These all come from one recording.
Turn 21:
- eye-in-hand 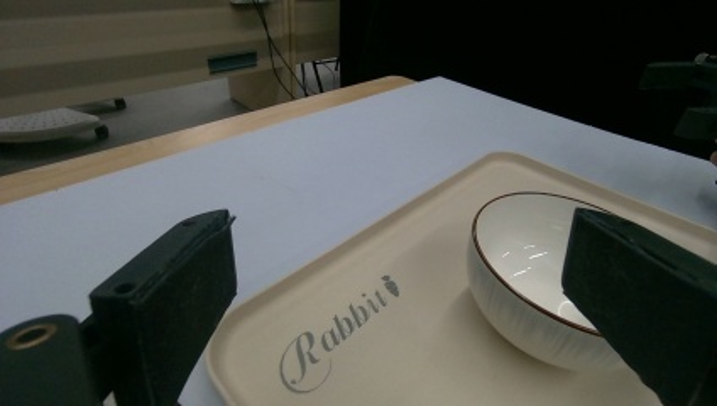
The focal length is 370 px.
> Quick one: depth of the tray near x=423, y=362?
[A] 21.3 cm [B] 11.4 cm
[A]
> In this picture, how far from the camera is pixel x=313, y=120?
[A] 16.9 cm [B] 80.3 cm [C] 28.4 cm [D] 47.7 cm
[D]
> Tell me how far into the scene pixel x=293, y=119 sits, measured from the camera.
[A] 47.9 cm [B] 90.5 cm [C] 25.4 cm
[A]
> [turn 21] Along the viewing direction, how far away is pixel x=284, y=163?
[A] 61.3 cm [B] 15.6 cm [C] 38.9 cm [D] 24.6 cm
[C]
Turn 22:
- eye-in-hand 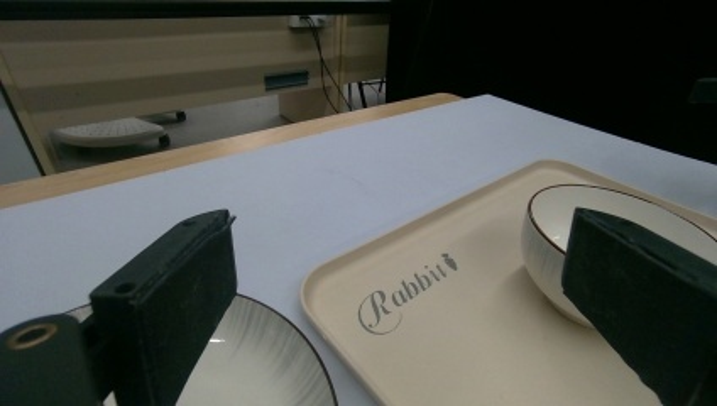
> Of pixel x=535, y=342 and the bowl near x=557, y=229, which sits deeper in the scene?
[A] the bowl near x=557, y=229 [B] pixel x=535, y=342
[A]
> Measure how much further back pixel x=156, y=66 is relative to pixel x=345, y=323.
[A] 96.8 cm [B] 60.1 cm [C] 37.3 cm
[A]
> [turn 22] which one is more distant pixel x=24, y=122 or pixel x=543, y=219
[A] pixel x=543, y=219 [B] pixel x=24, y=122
[B]
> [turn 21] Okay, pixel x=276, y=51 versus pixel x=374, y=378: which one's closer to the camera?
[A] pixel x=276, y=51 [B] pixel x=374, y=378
[B]
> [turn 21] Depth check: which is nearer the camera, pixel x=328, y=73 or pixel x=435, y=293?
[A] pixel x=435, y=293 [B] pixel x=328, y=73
[A]
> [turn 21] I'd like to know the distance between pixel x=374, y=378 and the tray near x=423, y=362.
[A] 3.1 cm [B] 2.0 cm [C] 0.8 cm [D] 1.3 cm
[A]
